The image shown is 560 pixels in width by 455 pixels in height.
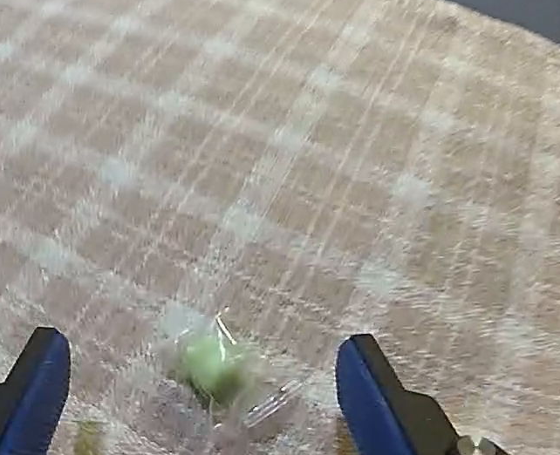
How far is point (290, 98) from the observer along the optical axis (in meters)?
0.207

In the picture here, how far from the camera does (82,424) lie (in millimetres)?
133

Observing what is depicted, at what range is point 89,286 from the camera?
158 millimetres

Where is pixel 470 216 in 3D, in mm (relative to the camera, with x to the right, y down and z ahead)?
(67, -3, 179)

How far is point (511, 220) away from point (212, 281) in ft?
0.349

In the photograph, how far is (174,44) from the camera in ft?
0.740

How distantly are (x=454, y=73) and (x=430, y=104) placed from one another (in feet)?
0.084

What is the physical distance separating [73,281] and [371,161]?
0.111m

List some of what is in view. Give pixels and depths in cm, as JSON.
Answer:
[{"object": "green sweet", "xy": [212, 363], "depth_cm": 14.7}]

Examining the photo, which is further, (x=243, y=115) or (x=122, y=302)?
(x=243, y=115)

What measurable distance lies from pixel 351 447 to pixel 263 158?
4.07 inches

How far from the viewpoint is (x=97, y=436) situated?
13.2cm

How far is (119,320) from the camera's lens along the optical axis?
153 mm

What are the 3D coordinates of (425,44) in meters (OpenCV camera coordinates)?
(0.069, -0.083, 0.231)

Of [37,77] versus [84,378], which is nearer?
[84,378]

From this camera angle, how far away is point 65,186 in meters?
0.179

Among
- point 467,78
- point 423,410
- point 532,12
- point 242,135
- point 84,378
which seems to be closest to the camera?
point 423,410

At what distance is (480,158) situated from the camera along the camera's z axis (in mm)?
194
